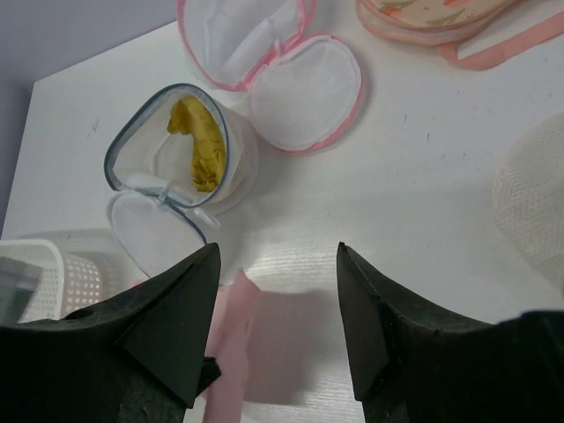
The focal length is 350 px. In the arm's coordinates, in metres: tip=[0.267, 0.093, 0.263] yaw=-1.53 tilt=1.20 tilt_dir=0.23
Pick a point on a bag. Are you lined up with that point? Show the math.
Bag: pixel (443, 24)
Spot straight below the gripper: (389, 286)
Gap right in the image: about 0.086 m
Gap up in the image: about 0.277 m
Image right, in the arm's axes = (cos(yaw), sin(yaw)) = (cos(-1.53), sin(-1.53)) = (0.041, -0.999)
Image up, in the arm's axes = (-sin(yaw), cos(yaw)) = (0.999, 0.041)
Move = gap right * image right + gap up * image up = 0.086 * (0.041, -0.999) + 0.277 * (0.999, 0.041) = (0.280, -0.075) m
New position = tip + move = (0.267, 0.093) + (0.280, -0.075) = (0.547, 0.018) m
Length of the move = sqrt(0.280^2 + (-0.075)^2) = 0.290 m
Lined up (within 0.02 m)? 0.290 >= 0.02, so no
